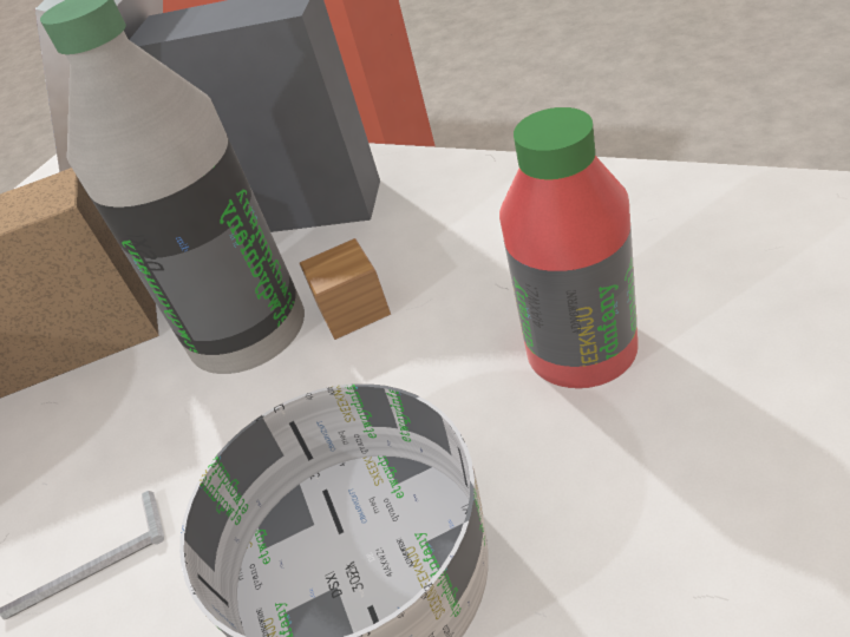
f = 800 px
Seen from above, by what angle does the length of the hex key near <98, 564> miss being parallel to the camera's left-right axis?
25 degrees.
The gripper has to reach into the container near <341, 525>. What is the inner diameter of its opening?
4.2 inches.
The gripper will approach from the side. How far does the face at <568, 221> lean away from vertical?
29 degrees.
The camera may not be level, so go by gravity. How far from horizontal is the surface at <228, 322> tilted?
90 degrees.
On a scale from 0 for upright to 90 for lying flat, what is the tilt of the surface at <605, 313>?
0 degrees.
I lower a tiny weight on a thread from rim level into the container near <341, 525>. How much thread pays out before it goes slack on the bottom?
1.7 inches.
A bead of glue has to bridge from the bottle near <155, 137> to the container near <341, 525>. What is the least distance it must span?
3.4 inches.
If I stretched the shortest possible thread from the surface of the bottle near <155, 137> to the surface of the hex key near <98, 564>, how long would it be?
3.0 inches.
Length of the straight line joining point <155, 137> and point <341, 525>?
7.1 inches.
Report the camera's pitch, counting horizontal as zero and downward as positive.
42 degrees.
